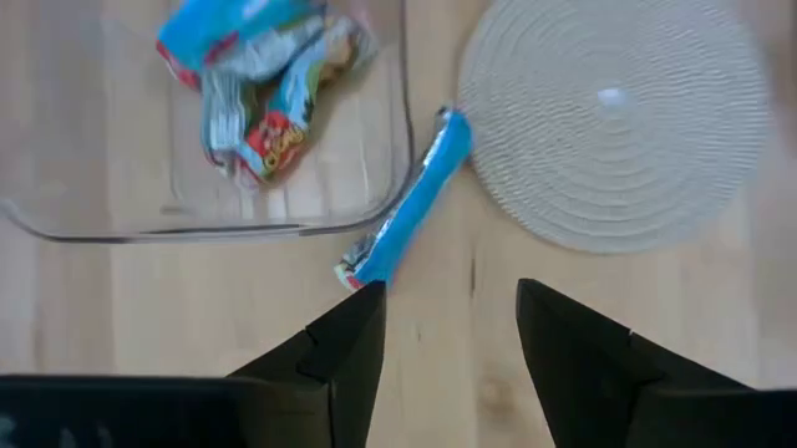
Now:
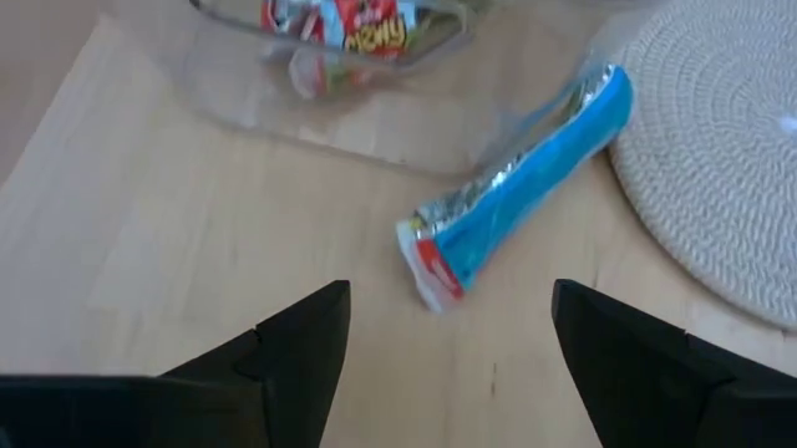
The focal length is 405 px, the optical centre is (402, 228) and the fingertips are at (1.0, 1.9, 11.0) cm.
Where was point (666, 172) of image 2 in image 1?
[512, 167]
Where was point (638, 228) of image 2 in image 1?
[498, 212]
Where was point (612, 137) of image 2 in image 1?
[463, 161]
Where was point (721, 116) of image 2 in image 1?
[552, 105]
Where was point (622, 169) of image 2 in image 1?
[480, 175]
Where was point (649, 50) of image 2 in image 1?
[479, 66]
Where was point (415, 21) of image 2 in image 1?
[305, 122]
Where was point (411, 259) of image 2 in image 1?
[349, 287]
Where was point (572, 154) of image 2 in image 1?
[430, 193]
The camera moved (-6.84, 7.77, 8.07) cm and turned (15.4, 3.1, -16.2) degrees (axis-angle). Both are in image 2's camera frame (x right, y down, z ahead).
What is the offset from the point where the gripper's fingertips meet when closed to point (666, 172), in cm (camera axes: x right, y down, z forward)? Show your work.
In image 1: (512, 167)
Lens distortion: small
Without the rotation = (512, 167) rotated by (-15.4, -3.1, 16.2) degrees = (487, 305)
Disparity in x = 487 − 666 = -179 px
Pixels from centre = 487 − 402 = 85 px
Depth = (focal length × move right − pixels from centre × move ahead) / disparity = (405 × (-6.84) − 85 × 8.07) / (-179) = (-2770.2 − 685.95) / (-179) = -3456.15 / (-179) = 19.3 cm
Right of the camera ≈ 12.8 cm
Down from the camera ≈ -2.7 cm
From the fingertips = (right, down, depth) − fingertips = (12.8, -2.7, 19.3) − (1.0, 1.9, 11.0) = (11.8, -4.6, 8.3) cm
Between the fingers? no
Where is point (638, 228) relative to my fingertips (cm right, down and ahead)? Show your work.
In image 1: (498, 212)
Lens distortion: small
Without the rotation = (498, 212) rotated by (-15.4, -3.1, 16.2) degrees = (463, 346)
Disparity in x = 463 − 638 = -175 px
Pixels from centre = 463 − 402 = 61 px
Depth = (focal length × move right − pixels from centre × move ahead) / disparity = (405 × (-6.84) − 61 × 8.07) / (-175) = (-2770.2 − 492.27) / (-175) = -3262.47 / (-175) = 18.6 cm
Right of the camera ≈ 11.0 cm
Down from the camera ≈ 0.0 cm
From the fingertips = (right, down, depth) − fingertips = (11.0, 0.0, 18.6) − (1.0, 1.9, 11.0) = (10.0, -1.9, 7.6) cm
Between the fingers? no
